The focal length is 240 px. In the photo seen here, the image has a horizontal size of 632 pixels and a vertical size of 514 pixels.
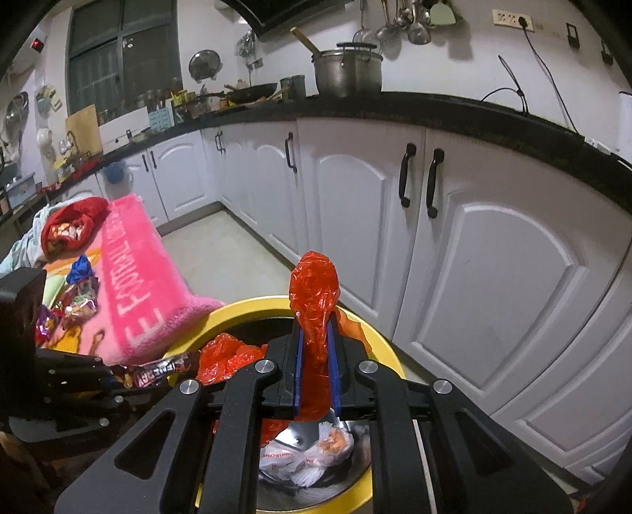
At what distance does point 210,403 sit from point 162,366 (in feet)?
0.414

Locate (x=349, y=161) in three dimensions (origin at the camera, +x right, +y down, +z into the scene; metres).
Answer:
(0.081, -0.223, 0.517)

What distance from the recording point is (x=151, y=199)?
1411 mm

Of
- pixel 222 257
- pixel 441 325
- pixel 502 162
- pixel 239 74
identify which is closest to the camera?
pixel 502 162

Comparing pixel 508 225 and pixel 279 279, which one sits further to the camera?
pixel 279 279

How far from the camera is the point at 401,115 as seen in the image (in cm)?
34.6

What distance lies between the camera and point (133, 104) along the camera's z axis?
53.05 inches

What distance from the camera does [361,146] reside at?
46.8cm

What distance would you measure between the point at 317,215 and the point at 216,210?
1340 mm

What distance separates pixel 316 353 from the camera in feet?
0.343

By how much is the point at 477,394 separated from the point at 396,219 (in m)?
0.493

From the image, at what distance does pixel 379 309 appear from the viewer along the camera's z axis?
669mm

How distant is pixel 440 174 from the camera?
35.3 cm

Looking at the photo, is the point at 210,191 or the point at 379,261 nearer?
the point at 379,261

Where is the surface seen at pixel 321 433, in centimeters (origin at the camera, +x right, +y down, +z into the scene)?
(1.4, 31.1, 35.4)

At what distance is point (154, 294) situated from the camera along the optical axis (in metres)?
0.263

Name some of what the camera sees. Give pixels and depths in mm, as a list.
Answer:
- crumpled red plastic bag (315, 292): 121 mm

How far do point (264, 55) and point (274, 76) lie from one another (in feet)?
0.849
